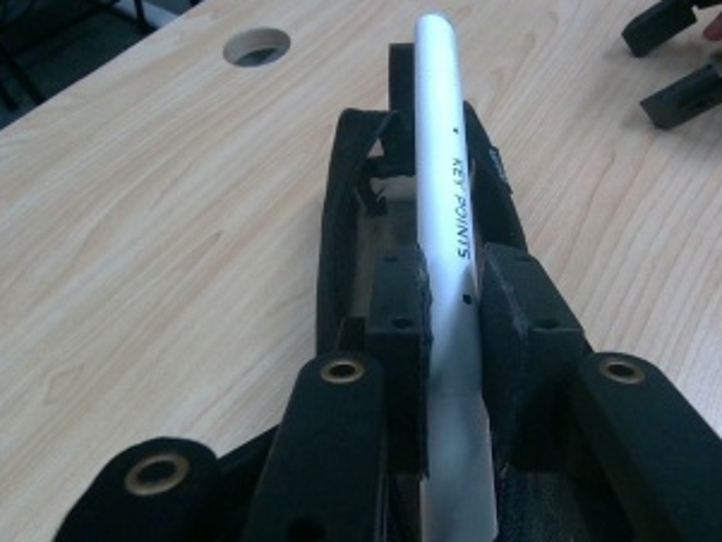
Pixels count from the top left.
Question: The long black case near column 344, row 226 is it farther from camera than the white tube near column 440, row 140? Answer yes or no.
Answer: yes

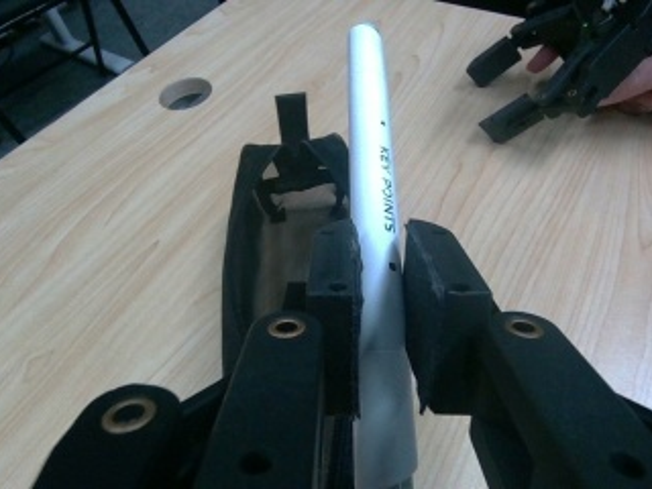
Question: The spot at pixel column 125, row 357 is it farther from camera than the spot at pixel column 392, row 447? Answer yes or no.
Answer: yes

